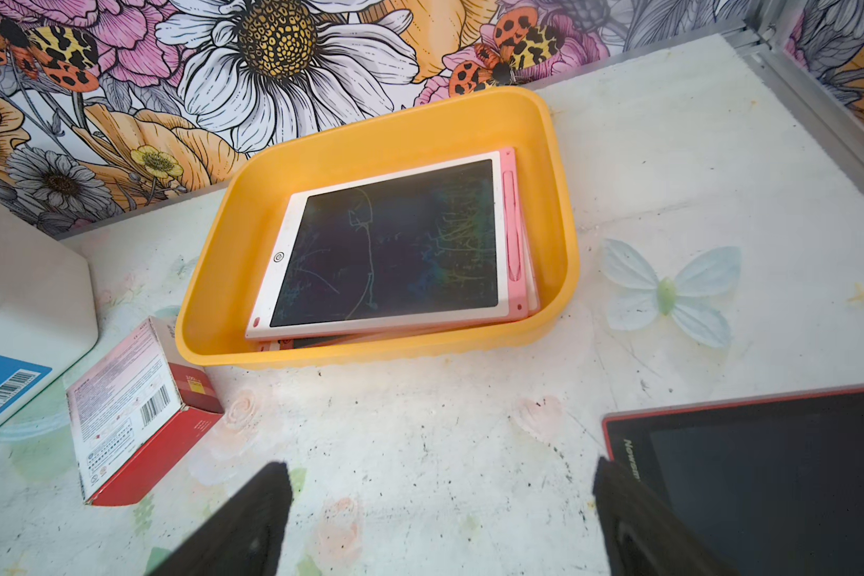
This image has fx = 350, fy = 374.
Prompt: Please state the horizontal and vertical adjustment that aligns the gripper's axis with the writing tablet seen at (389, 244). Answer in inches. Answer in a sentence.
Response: To center the writing tablet seen at (389, 244) on the tool axis, the gripper moves 2.3 in to the left and 1.9 in down.

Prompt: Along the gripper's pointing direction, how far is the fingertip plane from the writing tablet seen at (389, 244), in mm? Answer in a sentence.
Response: Moving straight along its axis, the tool tip reaches the level of the writing tablet seen at (389, 244) after 277 mm.

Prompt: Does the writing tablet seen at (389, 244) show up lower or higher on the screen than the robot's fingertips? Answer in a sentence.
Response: In the picture, the writing tablet seen at (389, 244) appears higher than the robot's fingertips.

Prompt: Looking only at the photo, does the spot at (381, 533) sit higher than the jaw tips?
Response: No.

